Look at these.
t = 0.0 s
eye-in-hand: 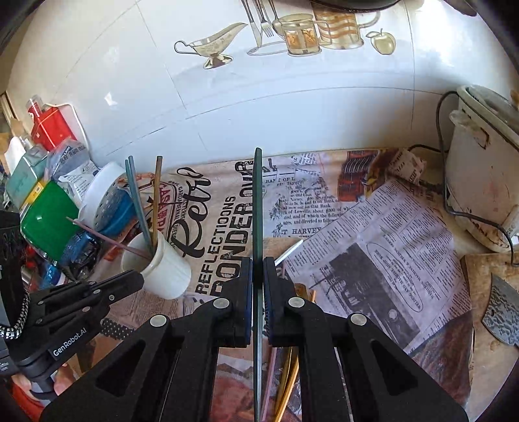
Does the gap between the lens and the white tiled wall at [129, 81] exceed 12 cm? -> yes
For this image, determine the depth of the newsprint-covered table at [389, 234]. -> It's roughly 25.7 cm from the lens.
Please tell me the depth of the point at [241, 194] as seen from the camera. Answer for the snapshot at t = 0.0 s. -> Somewhere near 41.4 cm.
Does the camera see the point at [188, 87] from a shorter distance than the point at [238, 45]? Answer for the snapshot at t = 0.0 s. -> no
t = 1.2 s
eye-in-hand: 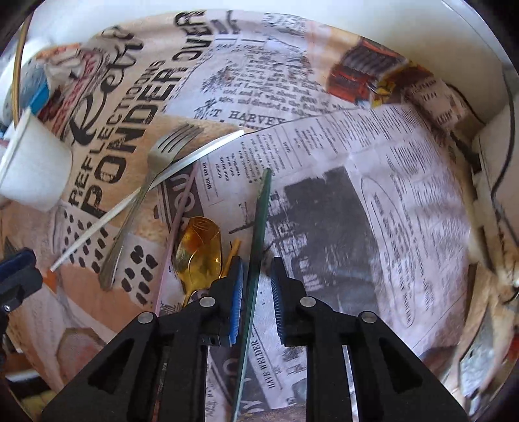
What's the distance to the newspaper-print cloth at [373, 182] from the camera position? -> Around 14.0 cm.
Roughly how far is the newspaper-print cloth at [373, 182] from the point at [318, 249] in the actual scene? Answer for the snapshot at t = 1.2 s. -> Around 7.4 cm.
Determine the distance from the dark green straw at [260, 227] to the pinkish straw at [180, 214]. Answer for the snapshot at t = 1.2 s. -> Straight line: 5.7 cm.
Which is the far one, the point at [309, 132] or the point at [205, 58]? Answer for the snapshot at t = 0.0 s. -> The point at [309, 132] is further.
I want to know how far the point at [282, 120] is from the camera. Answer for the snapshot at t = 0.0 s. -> About 33.5 cm.
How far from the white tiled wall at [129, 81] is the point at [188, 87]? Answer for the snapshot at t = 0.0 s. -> Around 14.3 cm, point to point.
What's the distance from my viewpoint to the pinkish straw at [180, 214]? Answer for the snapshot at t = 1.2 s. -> About 13.5 cm.
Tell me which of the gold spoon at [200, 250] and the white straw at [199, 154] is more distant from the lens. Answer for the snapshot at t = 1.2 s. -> The white straw, by depth.
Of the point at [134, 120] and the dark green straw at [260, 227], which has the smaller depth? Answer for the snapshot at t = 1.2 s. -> the dark green straw at [260, 227]
